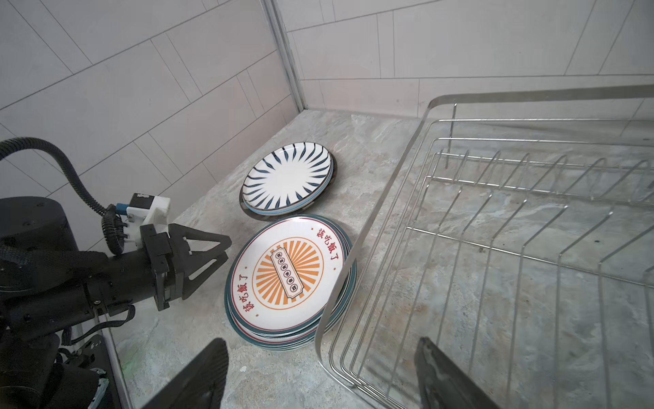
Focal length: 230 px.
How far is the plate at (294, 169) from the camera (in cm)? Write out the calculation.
Physical size ~ 20.3 cm
Edge pixels: (243, 199), (329, 153)
Size in pixels = sqrt((329 - 243)**2 + (199 - 153)**2) = 98 px
Distance = focal length * physical size / size in pixels = 230 * 20.3 / 98 = 47.6 cm
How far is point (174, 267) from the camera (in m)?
0.26
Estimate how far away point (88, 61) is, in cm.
43.8
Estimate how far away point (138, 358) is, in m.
0.36
